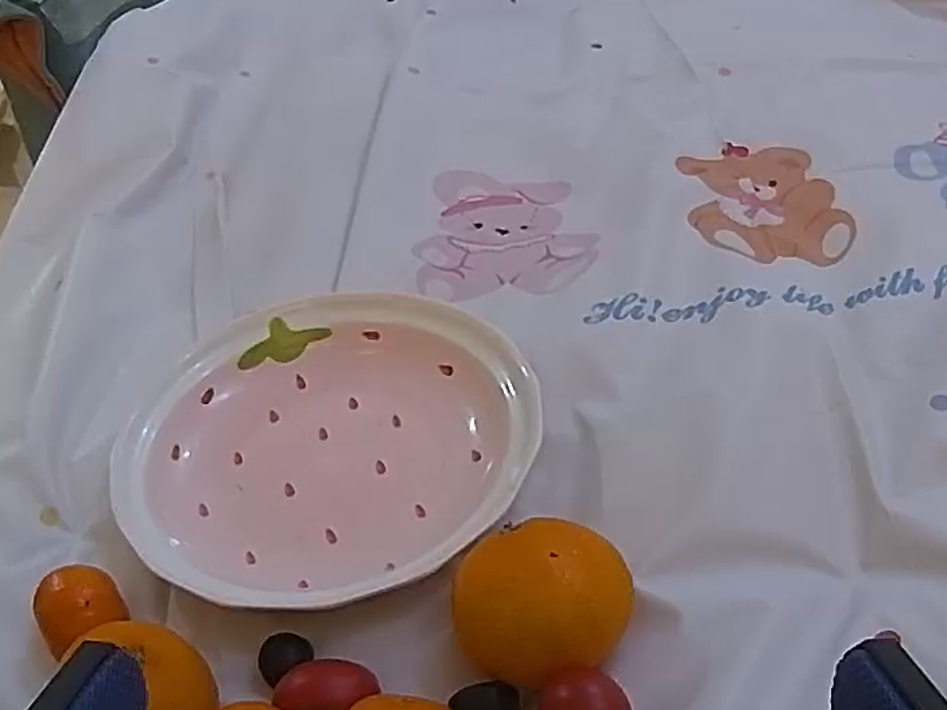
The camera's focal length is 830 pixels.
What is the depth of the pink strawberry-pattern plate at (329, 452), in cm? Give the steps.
Actual size ~ 19.8 cm
Edge pixels: (117, 521), (538, 381)
Size in pixels = sqrt((538 - 117)**2 + (521 - 381)**2) = 444 px
Depth = focal length * actual size / size in pixels = 830 * 19.8 / 444 = 37.0 cm
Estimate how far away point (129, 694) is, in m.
0.104
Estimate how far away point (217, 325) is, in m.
0.464
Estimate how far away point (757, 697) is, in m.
0.254
